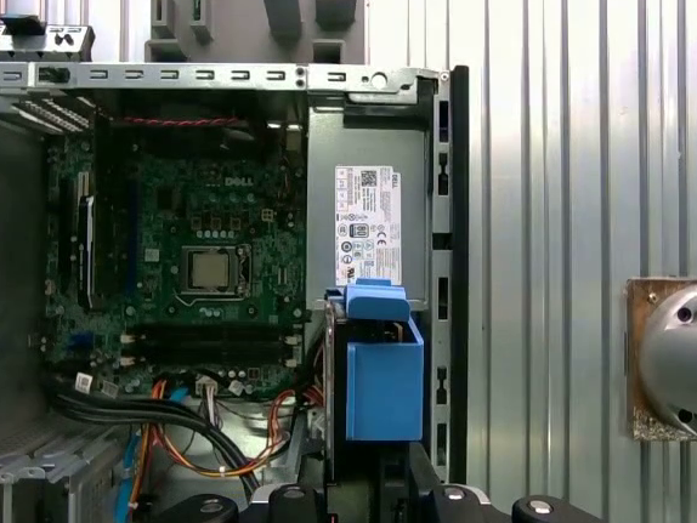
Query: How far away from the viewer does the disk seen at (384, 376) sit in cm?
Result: 12.3
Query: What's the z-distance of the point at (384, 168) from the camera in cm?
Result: 31.4
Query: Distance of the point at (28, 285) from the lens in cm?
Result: 41.8
